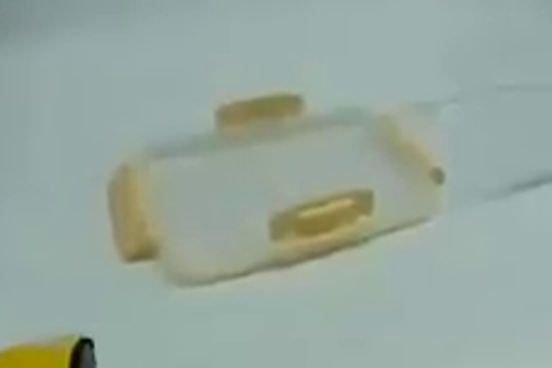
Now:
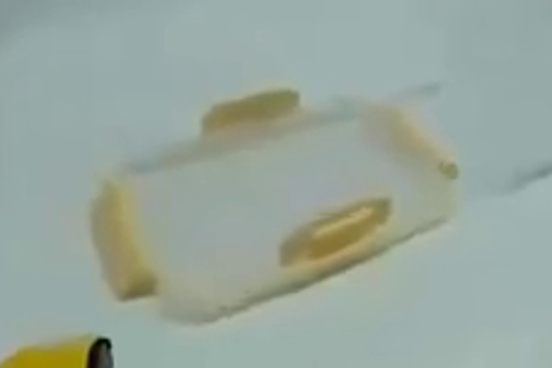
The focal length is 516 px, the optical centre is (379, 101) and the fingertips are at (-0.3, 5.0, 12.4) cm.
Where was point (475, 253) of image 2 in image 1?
[455, 249]
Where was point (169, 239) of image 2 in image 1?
[175, 214]
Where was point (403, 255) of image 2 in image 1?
[388, 246]
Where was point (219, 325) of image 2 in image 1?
[213, 289]
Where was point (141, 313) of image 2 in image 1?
[143, 274]
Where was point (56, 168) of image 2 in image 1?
[82, 148]
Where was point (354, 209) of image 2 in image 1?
[338, 198]
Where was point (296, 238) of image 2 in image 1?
[284, 217]
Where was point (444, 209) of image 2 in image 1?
[430, 209]
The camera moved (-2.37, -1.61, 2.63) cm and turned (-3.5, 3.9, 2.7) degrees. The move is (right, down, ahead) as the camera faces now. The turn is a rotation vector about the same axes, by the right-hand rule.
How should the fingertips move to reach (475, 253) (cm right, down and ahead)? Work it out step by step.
In image 1: (455, 249)
Lens distortion: small
Corrected for the turn = (455, 249) rotated by (3.5, -3.9, -2.7) degrees = (425, 212)
Shift in x = 425 - 475 = -50 px
Pixels from centre = 425 - 379 = 46 px
Depth = (focal length * move right - pixels from centre * move ahead) / shift = (516 * (-2.37) - 46 * 2.63) / (-50) = (-1222.92 - 120.98) / (-50) = -1343.9 / (-50) = 26.9 cm
Right of the camera: about 5.2 cm
Down from the camera: about 8.2 cm
Offset = (right, down, depth) - fingertips = (5.2, 8.2, 26.9) - (-0.3, 5.0, 12.4) = (5.5, 3.2, 14.5) cm
Would the fingertips close on that exact spot? no
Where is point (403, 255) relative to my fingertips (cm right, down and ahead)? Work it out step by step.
In image 1: (388, 246)
Lens distortion: small
Corrected for the turn = (388, 246) rotated by (3.5, -3.9, -2.7) degrees = (359, 213)
Shift in x = 359 - 403 = -44 px
Pixels from centre = 359 - 379 = -20 px
Depth = (focal length * move right - pixels from centre * move ahead) / shift = (516 * (-2.37) - (-20) * 2.63) / (-44) = (-1222.92 - (-52.6)) / (-44) = -1170.32 / (-44) = 26.6 cm
Right of the camera: about 1.3 cm
Down from the camera: about 8.2 cm
Offset = (right, down, depth) - fingertips = (1.3, 8.2, 26.6) - (-0.3, 5.0, 12.4) = (1.6, 3.2, 14.2) cm
Would the fingertips close on that exact spot? no
